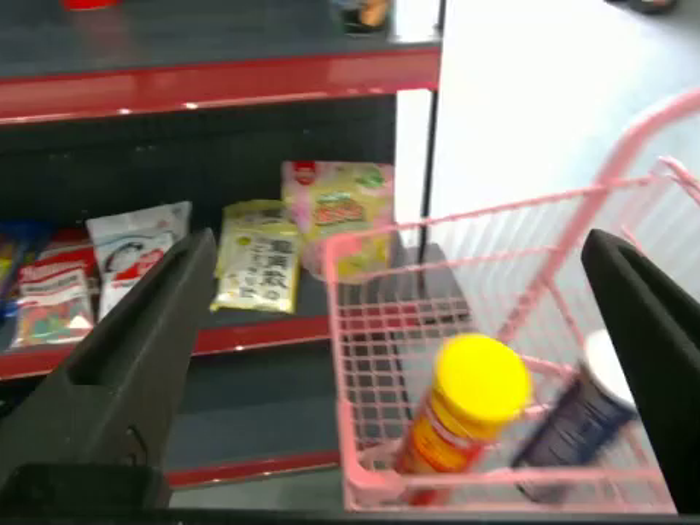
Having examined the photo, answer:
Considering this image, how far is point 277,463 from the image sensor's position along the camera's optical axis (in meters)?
1.004

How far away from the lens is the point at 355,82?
1.542 feet

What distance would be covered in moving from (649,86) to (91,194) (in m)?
2.492

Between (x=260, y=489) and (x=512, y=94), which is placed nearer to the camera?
(x=260, y=489)

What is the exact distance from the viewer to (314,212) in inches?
28.98

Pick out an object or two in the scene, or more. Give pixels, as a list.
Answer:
- pink cart (376,315)

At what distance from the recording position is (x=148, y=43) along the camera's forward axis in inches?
19.26

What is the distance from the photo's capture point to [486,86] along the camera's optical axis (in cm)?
228.4

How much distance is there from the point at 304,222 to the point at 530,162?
1.479 metres

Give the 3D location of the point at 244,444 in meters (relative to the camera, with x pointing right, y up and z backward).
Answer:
(-0.219, -0.378, -0.999)

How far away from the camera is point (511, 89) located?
89.66 inches

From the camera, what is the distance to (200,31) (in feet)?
1.677

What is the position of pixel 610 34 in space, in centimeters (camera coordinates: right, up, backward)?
(147.3, 129.2, -266.7)

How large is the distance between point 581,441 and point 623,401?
7.5 cm

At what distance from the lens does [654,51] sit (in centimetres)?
254.1

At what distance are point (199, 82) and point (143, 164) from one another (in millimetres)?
476

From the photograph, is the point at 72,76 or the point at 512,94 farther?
the point at 512,94

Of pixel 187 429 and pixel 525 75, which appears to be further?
pixel 525 75
